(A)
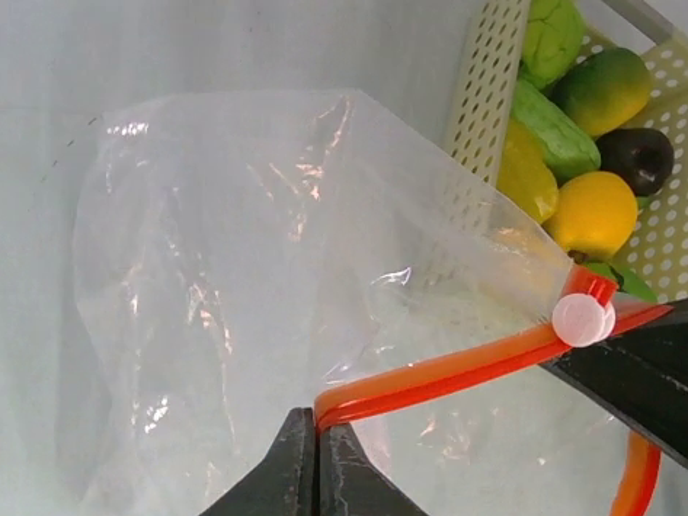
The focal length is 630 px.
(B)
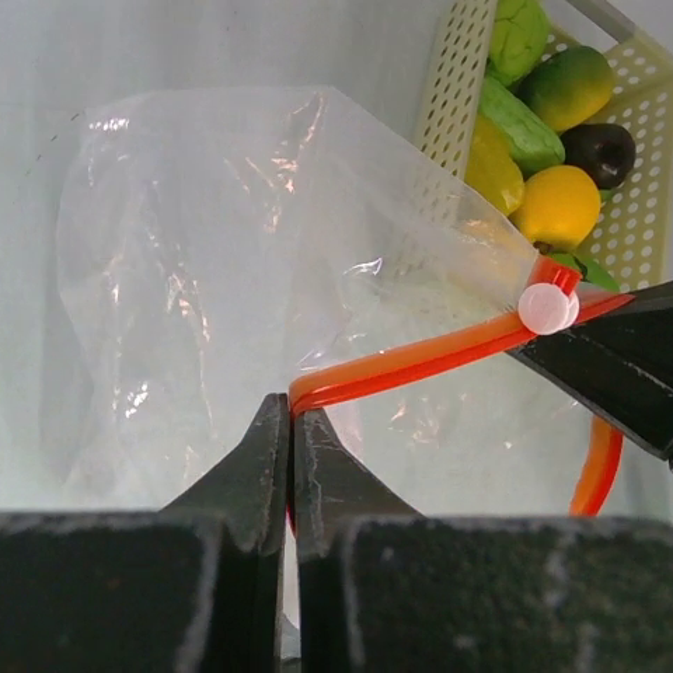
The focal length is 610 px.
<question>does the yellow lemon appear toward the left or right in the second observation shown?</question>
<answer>right</answer>
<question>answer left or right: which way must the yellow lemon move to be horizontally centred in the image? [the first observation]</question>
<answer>left</answer>
